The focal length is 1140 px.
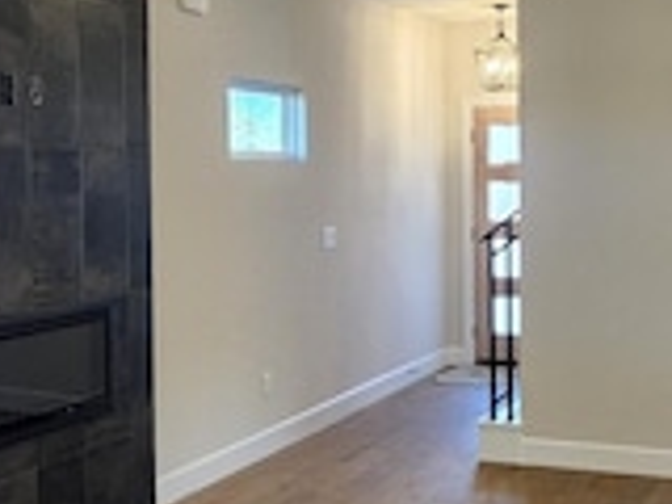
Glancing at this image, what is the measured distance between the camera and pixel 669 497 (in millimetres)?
5023

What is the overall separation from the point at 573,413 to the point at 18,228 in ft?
9.36

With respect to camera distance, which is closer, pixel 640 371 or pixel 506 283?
pixel 640 371

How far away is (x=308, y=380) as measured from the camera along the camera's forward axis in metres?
6.36

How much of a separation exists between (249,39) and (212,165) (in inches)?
29.1

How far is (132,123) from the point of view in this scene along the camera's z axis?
182 inches

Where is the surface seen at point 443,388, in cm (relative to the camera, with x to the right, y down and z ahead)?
(73, 90, 760)

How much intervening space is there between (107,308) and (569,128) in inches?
93.1

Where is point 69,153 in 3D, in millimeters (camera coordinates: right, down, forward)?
(-966, -365, 4264)

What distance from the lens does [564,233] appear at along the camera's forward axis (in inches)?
216

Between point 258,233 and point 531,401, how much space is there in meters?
1.60

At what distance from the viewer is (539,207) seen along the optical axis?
552cm

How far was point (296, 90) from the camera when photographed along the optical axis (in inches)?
243

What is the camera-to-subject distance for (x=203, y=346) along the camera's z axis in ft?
17.6

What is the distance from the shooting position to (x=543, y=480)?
5347mm

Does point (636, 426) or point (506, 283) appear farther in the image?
point (506, 283)

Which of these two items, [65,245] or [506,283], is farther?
[506,283]

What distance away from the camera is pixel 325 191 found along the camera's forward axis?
6505 mm

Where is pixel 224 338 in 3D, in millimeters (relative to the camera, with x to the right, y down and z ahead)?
(-515, 409, 5528)

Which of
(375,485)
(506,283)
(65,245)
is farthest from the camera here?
(506,283)

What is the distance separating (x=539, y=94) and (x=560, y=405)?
1.52 meters

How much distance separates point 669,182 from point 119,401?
267 cm

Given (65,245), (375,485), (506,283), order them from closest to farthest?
1. (65,245)
2. (375,485)
3. (506,283)
